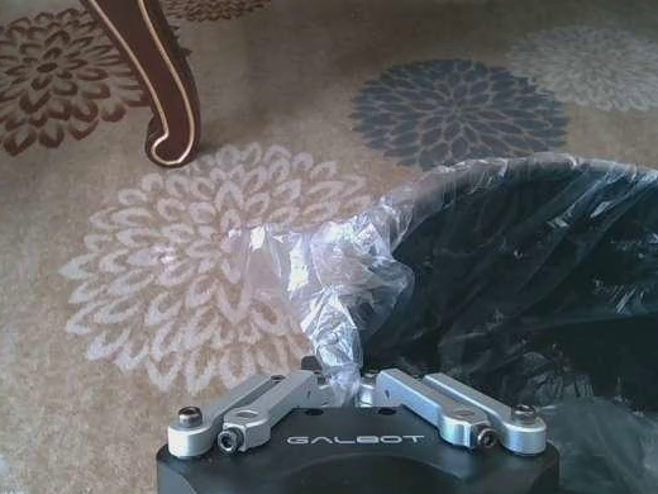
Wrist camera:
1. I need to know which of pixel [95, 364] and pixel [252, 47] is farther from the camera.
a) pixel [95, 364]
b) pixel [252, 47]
b
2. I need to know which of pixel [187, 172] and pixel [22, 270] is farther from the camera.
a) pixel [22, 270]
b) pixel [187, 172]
b
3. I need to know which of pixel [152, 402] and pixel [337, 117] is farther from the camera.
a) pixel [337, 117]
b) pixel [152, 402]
a
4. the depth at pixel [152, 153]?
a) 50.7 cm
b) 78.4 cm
b
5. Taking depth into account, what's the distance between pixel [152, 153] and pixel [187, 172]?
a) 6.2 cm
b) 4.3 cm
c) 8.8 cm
a
